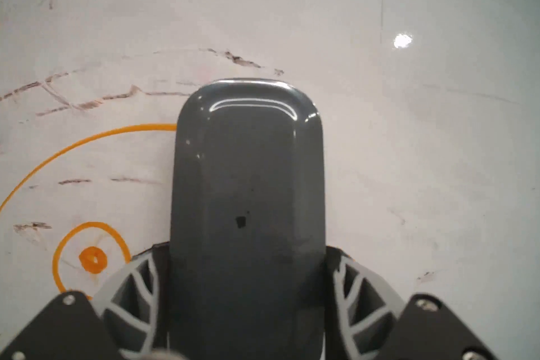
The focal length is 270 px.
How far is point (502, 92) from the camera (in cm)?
14.3
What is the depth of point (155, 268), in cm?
9.5
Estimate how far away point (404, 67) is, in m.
0.139
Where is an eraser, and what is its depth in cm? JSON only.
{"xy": [248, 216], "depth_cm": 10.2}
